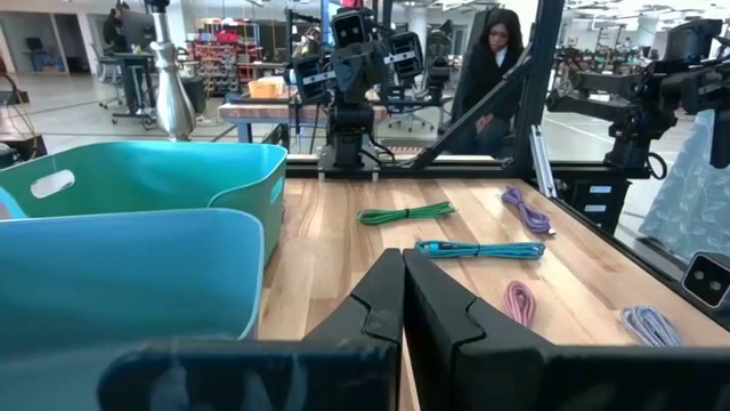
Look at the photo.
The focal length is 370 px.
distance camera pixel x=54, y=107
Roughly 175.8 in from the viewpoint.

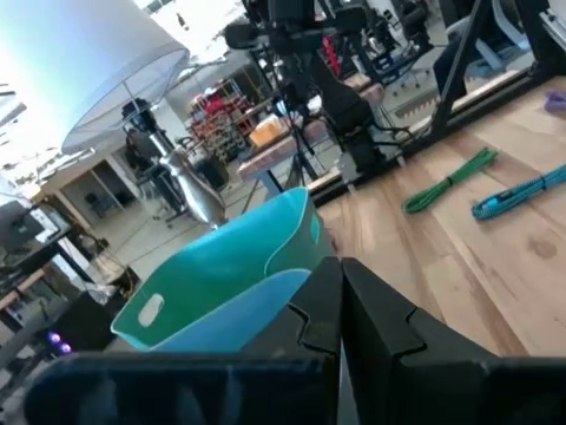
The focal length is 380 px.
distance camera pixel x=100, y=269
Roughly 166.7 in from the viewpoint.

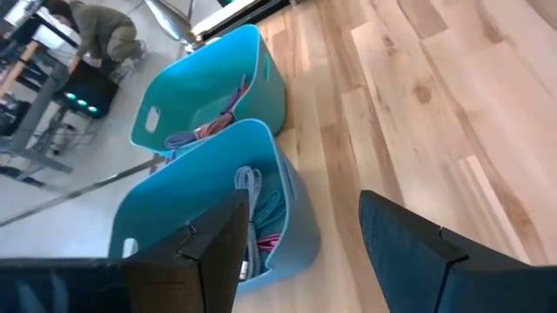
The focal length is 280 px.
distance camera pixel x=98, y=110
Roughly 124.7 in from the viewpoint.

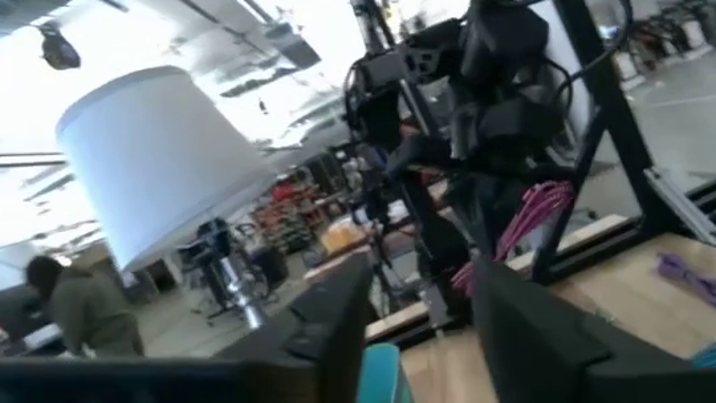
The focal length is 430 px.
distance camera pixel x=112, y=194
Roughly 22.0 in from the viewpoint.

